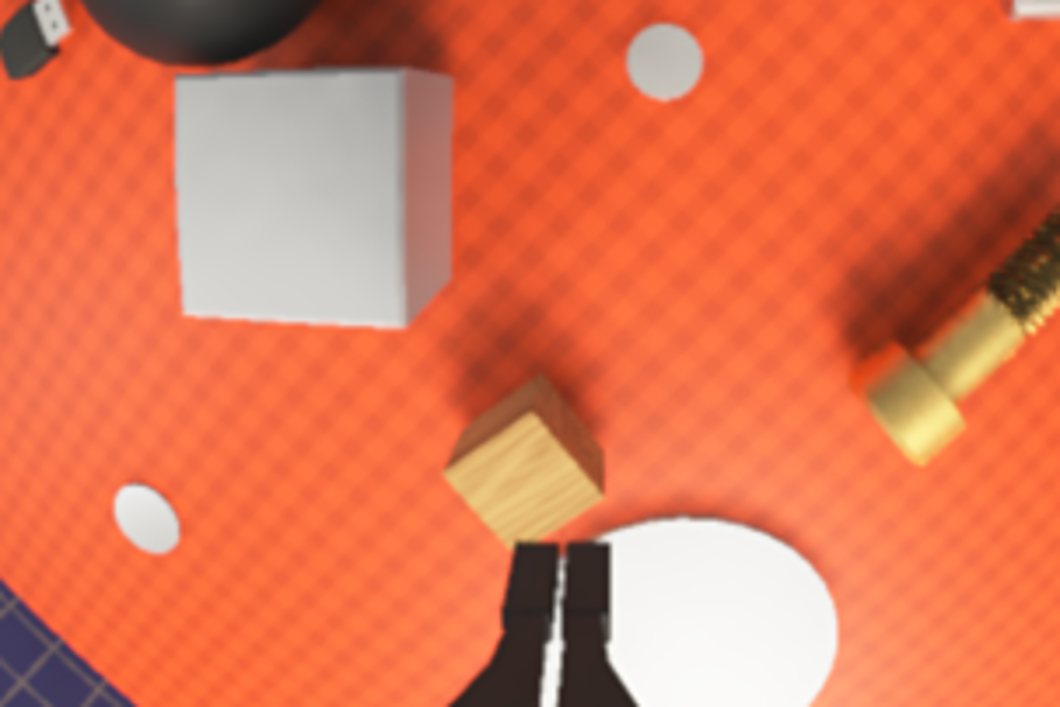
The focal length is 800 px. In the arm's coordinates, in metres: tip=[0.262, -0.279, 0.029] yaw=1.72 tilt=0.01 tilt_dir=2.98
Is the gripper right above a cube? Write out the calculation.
Cube: at (526, 463)
Where the gripper would land: (572, 463)
Gap right in the image ≈ -0.011 m
Gap up in the image ≈ 0.000 m
Image right, in the arm's axes = (cos(yaw), sin(yaw)) = (cos(1.72), sin(1.72)) = (-0.149, 0.989)
Image up, in the arm's axes = (-sin(yaw), cos(yaw)) = (-0.989, -0.149)
Move = gap right × image right + gap up × image up = -0.011 × (-0.149, 0.989) + 0.000 × (-0.989, -0.149) = (0.002, -0.011) m
New position = tip + move = (0.262, -0.279) + (0.002, -0.011) = (0.264, -0.290) m
Length of the move = √(0.002² + (-0.011)²) = 0.011 m
Lined up (within 0.02 m)? 0.011 < 0.02, so yes
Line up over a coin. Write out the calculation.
Coin: at (662, 61)
Where the gripper would land: (572, 463)
Gap right in the image ≈ 0.023 m
Gap up in the image ≈ 0.092 m
Image right, in the arm's axes = (cos(yaw), sin(yaw)) = (cos(1.72), sin(1.72)) = (-0.149, 0.989)
Image up, in the arm's axes = (-sin(yaw), cos(yaw)) = (-0.989, -0.149)
Move = gap right × image right + gap up × image up = 0.023 × (-0.149, 0.989) + 0.092 × (-0.989, -0.149) = (-0.094, 0.009) m
New position = tip + move = (0.262, -0.279) + (-0.094, 0.009) = (0.168, -0.270) m
Length of the move = √((-0.094)² + 0.009²) = 0.094 m
Lined up already (within 0.02 m)? 0.094 ≥ 0.02, so no
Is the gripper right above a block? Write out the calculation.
Block: at (313, 194)
Where the gripper would land: (572, 463)
Gap right in the image ≈ -0.048 m
Gap up in the image ≈ 0.066 m
Image right, in the arm's axes = (cos(yaw), sin(yaw)) = (cos(1.72), sin(1.72)) = (-0.149, 0.989)
Image up, in the arm's axes = (-sin(yaw), cos(yaw)) = (-0.989, -0.149)
Move = gap right × image right + gap up × image up = -0.048 × (-0.149, 0.989) + 0.066 × (-0.989, -0.149) = (-0.058, -0.057) m
New position = tip + move = (0.262, -0.279) + (-0.058, -0.057) = (0.204, -0.336) m
Length of the move = √((-0.058)² + (-0.057)²) = 0.081 m
Lined up (within 0.02 m)? 0.081 ≥ 0.02, so no
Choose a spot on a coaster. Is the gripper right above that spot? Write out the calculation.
Coaster: at (711, 631)
Where the gripper would land: (572, 463)
Gap right in the image ≈ 0.037 m
Gap up in the image ≈ -0.068 m
Image right, in the arm's axes = (cos(yaw), sin(yaw)) = (cos(1.72), sin(1.72)) = (-0.149, 0.989)
Image up, in the arm's axes = (-sin(yaw), cos(yaw)) = (-0.989, -0.149)
Move = gap right × image right + gap up × image up = 0.037 × (-0.149, 0.989) + (-0.068) × (-0.989, -0.149) = (0.062, 0.047) m
New position = tip + move = (0.262, -0.279) + (0.062, 0.047) = (0.324, -0.232) m
Length of the move = √(0.062² + 0.047²) = 0.078 m
Lined up (within 0.02 m)? 0.078 ≥ 0.02, so no
